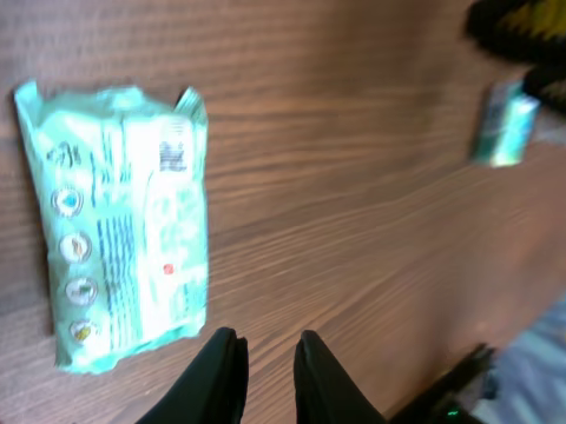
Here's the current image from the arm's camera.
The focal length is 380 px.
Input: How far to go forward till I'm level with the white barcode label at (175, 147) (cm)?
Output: About 9.9 centimetres
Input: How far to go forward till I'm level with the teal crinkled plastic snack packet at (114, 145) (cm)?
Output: About 8.5 centimetres
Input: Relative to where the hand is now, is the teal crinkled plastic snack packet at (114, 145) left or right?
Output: Left
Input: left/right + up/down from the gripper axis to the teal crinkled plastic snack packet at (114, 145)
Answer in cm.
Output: 6.2 centimetres left, 2.7 centimetres up
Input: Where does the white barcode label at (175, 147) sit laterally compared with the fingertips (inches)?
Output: 1.6 inches left
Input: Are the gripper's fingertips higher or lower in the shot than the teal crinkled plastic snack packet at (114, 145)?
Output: Lower
